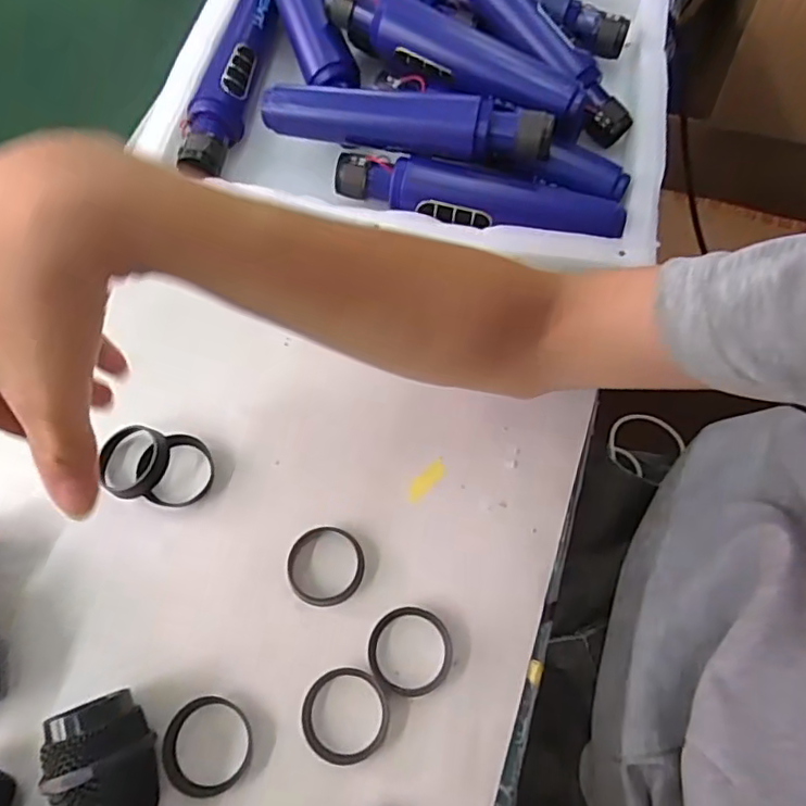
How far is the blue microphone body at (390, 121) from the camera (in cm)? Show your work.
Edge pixels: (261, 102), (552, 139)
Physical size ≈ 19.1 cm
Size in pixels = √((552 − 261)² + (139 − 102)²) = 293 px
Focal length ≈ 620 px
Depth = focal length × physical size / size in pixels = 620 × 19.1 / 293 = 40.4 cm
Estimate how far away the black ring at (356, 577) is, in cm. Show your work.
Edge pixels: (324, 526), (324, 607)
Physical size ≈ 4.6 cm
Size in pixels = 607 − 526 = 81 px
Depth = focal length × physical size / size in pixels = 620 × 4.6 / 81 = 35.2 cm
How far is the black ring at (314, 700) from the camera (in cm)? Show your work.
Edge pixels: (345, 667), (345, 766)
Physical size ≈ 5.1 cm
Size in pixels = 766 − 667 = 99 px
Depth = focal length × physical size / size in pixels = 620 × 5.1 / 99 = 31.9 cm
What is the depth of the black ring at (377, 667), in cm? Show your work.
Edge pixels: (410, 606), (410, 697)
Physical size ≈ 4.9 cm
Size in pixels = 697 − 606 = 91 px
Depth = focal length × physical size / size in pixels = 620 × 4.9 / 91 = 33.4 cm
